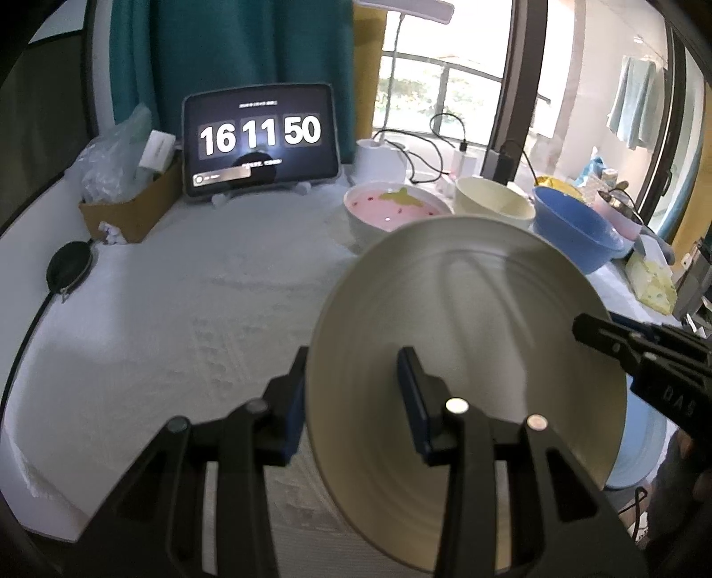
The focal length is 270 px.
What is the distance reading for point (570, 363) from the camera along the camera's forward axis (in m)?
0.128

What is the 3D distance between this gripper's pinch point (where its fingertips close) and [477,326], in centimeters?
7.3

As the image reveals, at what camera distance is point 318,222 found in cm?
33.8

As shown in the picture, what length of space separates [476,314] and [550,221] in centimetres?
24.1

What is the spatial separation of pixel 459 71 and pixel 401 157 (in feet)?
6.026

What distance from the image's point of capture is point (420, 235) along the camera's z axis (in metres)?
0.146

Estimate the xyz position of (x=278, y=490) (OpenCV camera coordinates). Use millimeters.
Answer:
(-46, 125, 128)

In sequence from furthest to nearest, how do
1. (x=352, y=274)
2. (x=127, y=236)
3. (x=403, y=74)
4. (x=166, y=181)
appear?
(x=403, y=74) → (x=166, y=181) → (x=127, y=236) → (x=352, y=274)

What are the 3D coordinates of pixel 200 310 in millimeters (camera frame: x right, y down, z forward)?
(-140, 21, 222)

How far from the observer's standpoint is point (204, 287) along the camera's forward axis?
0.794ft

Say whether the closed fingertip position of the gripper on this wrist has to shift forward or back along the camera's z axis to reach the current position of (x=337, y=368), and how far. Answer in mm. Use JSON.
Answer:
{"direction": "back", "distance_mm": 21}

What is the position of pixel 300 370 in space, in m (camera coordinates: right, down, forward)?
(-0.021, 0.032, 0.101)

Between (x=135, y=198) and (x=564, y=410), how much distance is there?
0.459m

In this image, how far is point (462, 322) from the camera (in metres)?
0.144

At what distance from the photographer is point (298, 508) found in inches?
4.77

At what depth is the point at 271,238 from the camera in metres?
0.306

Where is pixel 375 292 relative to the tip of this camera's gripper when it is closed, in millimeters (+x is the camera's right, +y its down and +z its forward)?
(11, -32, 2)

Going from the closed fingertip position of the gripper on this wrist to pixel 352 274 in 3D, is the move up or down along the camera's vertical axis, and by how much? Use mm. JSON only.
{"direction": "up", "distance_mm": 41}

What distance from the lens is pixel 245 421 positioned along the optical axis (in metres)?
0.070

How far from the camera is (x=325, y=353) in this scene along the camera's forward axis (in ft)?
0.353

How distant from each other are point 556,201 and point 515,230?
0.309 metres

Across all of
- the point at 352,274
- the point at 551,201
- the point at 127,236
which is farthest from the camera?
the point at 551,201

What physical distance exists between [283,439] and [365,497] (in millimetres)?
43

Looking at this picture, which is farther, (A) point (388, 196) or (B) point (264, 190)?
(B) point (264, 190)

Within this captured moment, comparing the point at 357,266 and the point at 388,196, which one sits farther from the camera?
the point at 388,196

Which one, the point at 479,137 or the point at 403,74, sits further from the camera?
the point at 479,137

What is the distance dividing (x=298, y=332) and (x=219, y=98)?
0.382m
